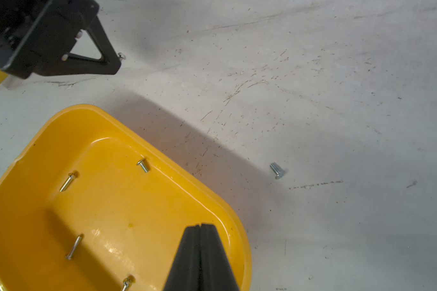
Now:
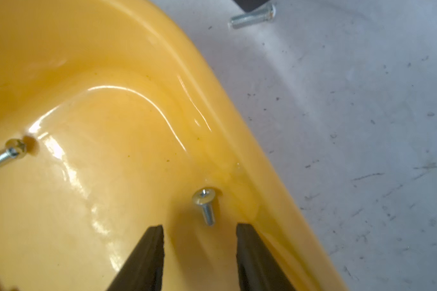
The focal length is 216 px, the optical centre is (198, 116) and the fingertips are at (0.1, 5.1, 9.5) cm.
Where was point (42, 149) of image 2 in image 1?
[81, 174]
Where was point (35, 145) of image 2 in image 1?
[78, 173]
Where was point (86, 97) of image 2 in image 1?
[91, 147]
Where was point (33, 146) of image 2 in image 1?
[77, 174]
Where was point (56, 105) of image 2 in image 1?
[81, 155]
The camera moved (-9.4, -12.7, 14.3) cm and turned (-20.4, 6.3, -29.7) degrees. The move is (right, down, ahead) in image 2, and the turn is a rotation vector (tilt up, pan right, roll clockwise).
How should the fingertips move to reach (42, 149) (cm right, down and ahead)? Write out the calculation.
Same point in image 1: (81, 174)
Lens distortion: small
With the camera's turn undone = (81, 174) rotated by (20.4, -6.3, 29.7) degrees = (52, 22)
Parallax in y = 22 - 149 = -127 px
Pixels from centre = 22 - 116 = -94 px
Depth = (focal length * move down - pixels from centre * move ahead) / parallax = (216 * (-12.7) - (-94) * 14.3) / (-127) = (-2743.2 - (-1344.2)) / (-127) = -1399 / (-127) = 11.0 cm
Right of the camera = (x - centre x) * depth / focal length = (42 - 198) * 11.0 / 216 = -7.9 cm
Down from the camera = (y - centre y) * depth / focal length = (149 - 116) * 11.0 / 216 = 1.7 cm
Offset = (right, down, depth) - fingertips = (-7.9, 1.7, 11.0) - (0.1, 5.1, 9.5) = (-8.0, -3.4, 1.5) cm
Is that point where the fingertips would close? no
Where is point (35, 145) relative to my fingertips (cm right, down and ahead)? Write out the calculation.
Same point in image 1: (78, 173)
Lens distortion: small
With the camera's turn undone = (78, 173) rotated by (20.4, -6.3, 29.7) degrees = (49, 20)
Parallax in y = 20 - 145 = -125 px
Pixels from centre = 20 - 116 = -96 px
Depth = (focal length * move down - pixels from centre * move ahead) / parallax = (216 * (-12.7) - (-96) * 14.3) / (-125) = (-2743.2 - (-1372.8)) / (-125) = -1370.4 / (-125) = 11.0 cm
Right of the camera = (x - centre x) * depth / focal length = (35 - 198) * 11.0 / 216 = -8.3 cm
Down from the camera = (y - centre y) * depth / focal length = (145 - 116) * 11.0 / 216 = 1.5 cm
Offset = (right, down, depth) - fingertips = (-8.3, 1.5, 11.0) - (0.1, 5.1, 9.5) = (-8.4, -3.6, 1.5) cm
Is that point where the fingertips would close? no
